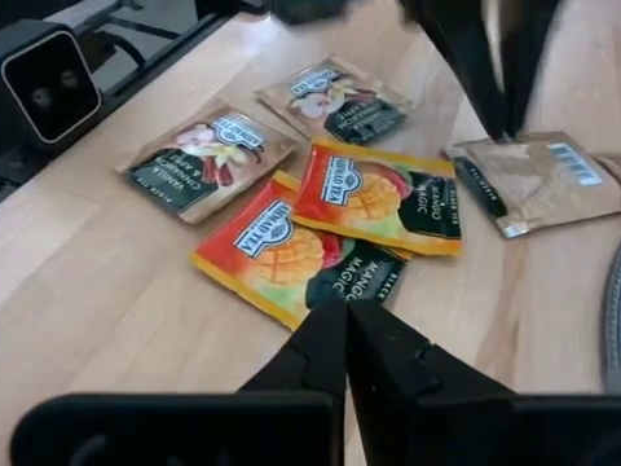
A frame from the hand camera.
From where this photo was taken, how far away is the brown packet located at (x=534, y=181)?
22 cm
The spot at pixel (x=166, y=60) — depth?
28 cm
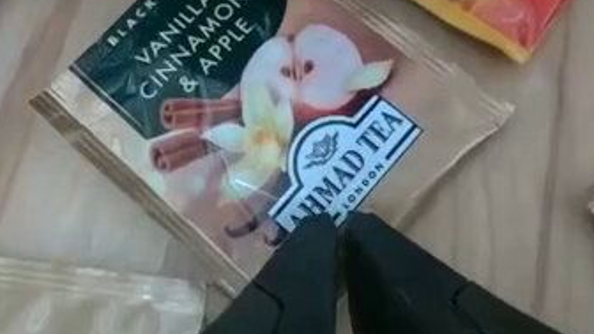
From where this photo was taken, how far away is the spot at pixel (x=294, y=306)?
7 cm
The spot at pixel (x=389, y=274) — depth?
8 cm
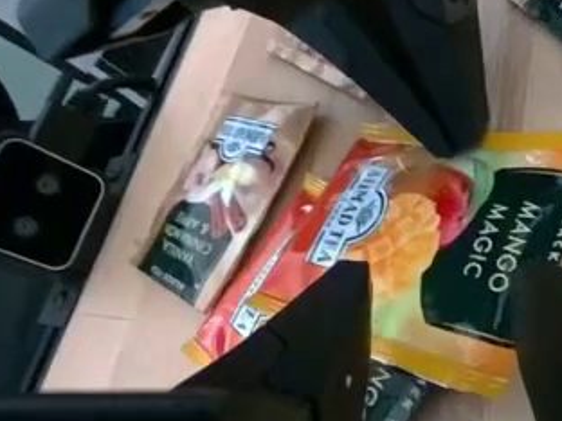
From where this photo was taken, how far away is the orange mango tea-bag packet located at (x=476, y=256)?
11 cm
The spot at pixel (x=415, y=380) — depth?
11 cm
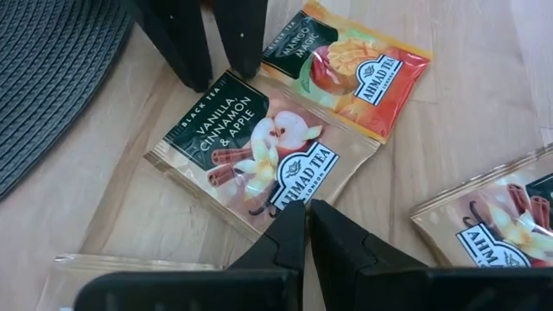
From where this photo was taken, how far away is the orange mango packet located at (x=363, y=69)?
13 cm
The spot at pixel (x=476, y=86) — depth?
13 cm
